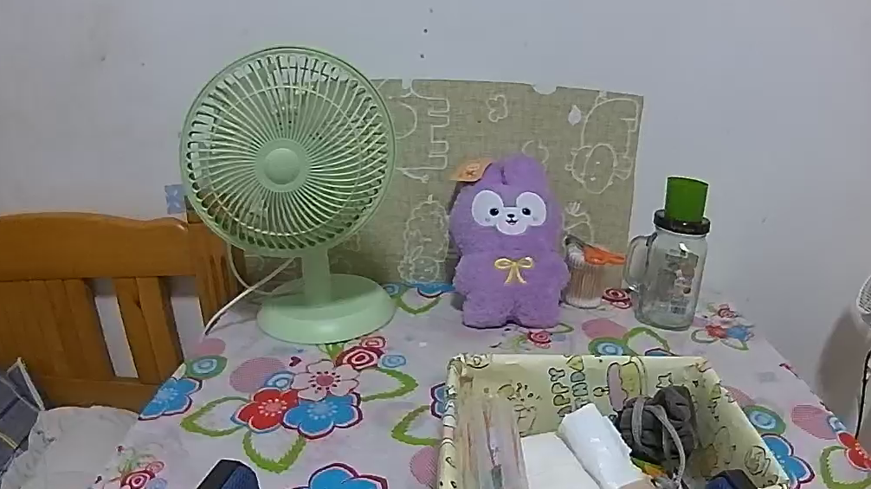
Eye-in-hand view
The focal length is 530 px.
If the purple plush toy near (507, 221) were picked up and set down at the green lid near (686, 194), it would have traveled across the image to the right.
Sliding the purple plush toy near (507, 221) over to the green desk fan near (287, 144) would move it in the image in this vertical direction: up.
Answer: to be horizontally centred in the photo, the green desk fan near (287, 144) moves right.
